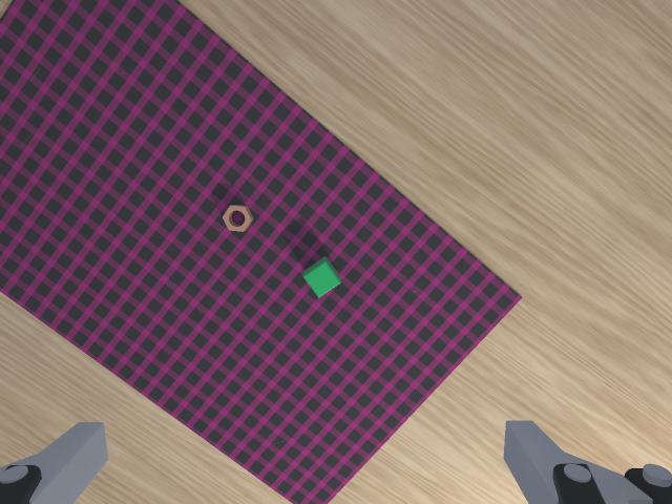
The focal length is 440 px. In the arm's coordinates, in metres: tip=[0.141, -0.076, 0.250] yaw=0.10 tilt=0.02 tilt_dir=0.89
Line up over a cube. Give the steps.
Cube: pixel (321, 276)
Going straight down, the gripper lands at: (325, 253)
Offset right in the image ≈ -0.002 m
Offset up in the image ≈ -0.014 m
Image right, in the arm's axes = (cos(yaw), sin(yaw)) = (cos(0.10), sin(0.10)) = (0.995, 0.100)
Image up, in the arm's axes = (-sin(yaw), cos(yaw)) = (-0.100, 0.995)
Move = offset right · image right + offset up · image up = -0.002 · (0.995, 0.100) + (-0.014) · (-0.100, 0.995) = (-0.001, -0.014) m
New position = tip + move = (0.141, -0.076) + (-0.001, -0.014) = (0.140, -0.090) m
Distance to move = √((-0.001)² + (-0.014)²) = 0.014 m
Already lined up (within 0.02 m)? 0.014 < 0.02, so yes
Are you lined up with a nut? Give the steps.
Nut: pixel (229, 217)
Going straight down, the gripper lands at: (325, 253)
Offset right in the image ≈ -0.073 m
Offset up in the image ≈ 0.030 m
Image right, in the arm's axes = (cos(yaw), sin(yaw)) = (cos(0.10), sin(0.10)) = (0.995, 0.100)
Image up, in the arm's axes = (-sin(yaw), cos(yaw)) = (-0.100, 0.995)
Move = offset right · image right + offset up · image up = -0.073 · (0.995, 0.100) + 0.030 · (-0.100, 0.995) = (-0.076, 0.023) m
New position = tip + move = (0.141, -0.076) + (-0.076, 0.023) = (0.065, -0.053) m
Distance to move = √((-0.076)² + 0.023²) = 0.079 m
Lined up (within 0.02 m)? 0.079 ≥ 0.02, so no
